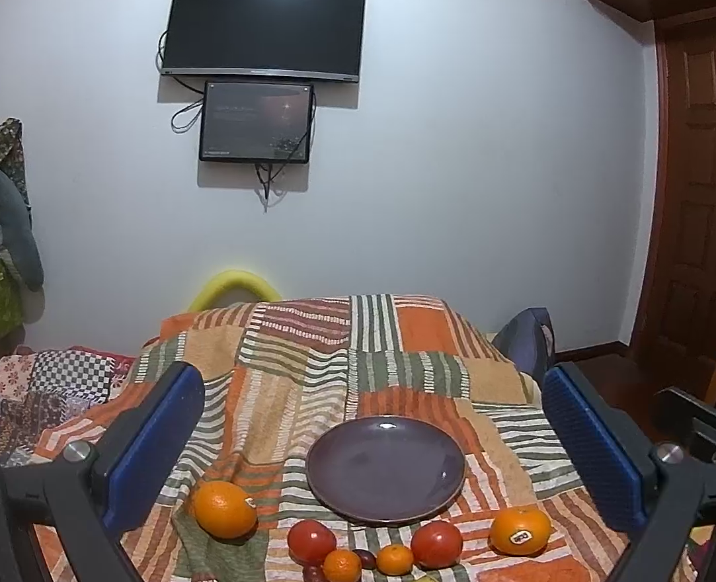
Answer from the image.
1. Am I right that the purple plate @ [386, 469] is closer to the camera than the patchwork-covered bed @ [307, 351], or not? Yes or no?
Yes.
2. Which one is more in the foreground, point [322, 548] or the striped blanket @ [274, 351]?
Point [322, 548] is the nearer one.
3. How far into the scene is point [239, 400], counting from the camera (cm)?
I'd estimate 57.0 cm.
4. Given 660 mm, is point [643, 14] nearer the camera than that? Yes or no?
No.
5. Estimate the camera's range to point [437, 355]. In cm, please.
It's roughly 75.3 cm from the lens.
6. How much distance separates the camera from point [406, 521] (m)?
About 0.384 m.
